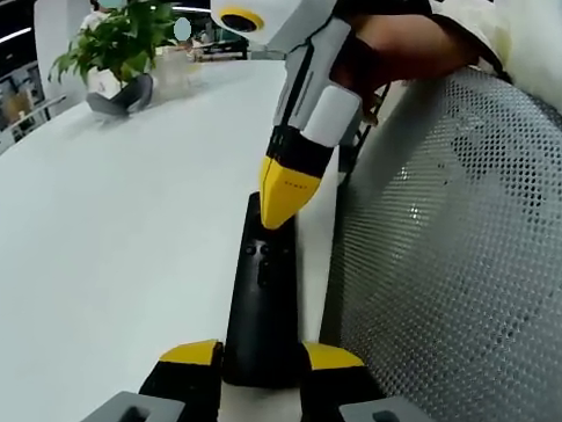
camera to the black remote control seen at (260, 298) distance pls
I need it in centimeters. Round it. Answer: approximately 12 cm
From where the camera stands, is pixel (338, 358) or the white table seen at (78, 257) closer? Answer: pixel (338, 358)
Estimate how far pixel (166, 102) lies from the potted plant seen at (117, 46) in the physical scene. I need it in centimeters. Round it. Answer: approximately 21 cm
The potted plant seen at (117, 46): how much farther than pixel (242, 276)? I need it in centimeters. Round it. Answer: approximately 25 cm
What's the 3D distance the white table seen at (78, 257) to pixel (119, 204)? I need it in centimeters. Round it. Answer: approximately 7 cm
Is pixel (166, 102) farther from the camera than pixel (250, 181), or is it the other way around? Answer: pixel (166, 102)
